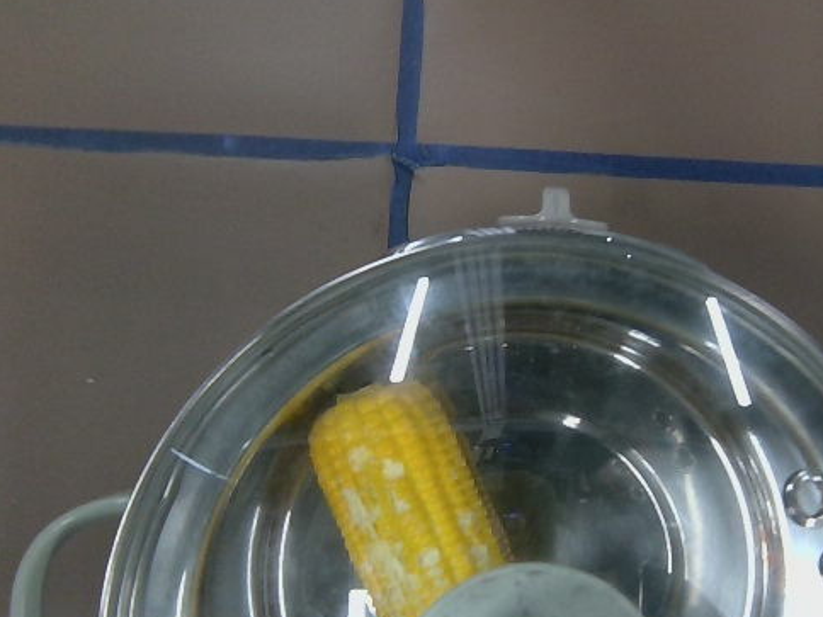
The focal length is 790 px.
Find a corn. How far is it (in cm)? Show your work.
Pixel: (419, 527)
Edges: (344, 536), (475, 475)
Apparent size = sqrt((475 - 344)^2 + (536 - 475)^2) = 145 px
Actual size ≈ 4.9 cm
Depth = focal length * actual size / apparent size = 790 * 4.9 / 145 = 26.7 cm
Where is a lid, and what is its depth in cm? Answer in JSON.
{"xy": [665, 444], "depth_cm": 29.8}
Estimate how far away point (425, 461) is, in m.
0.262
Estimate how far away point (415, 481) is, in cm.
26.0
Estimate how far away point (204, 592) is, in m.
0.238
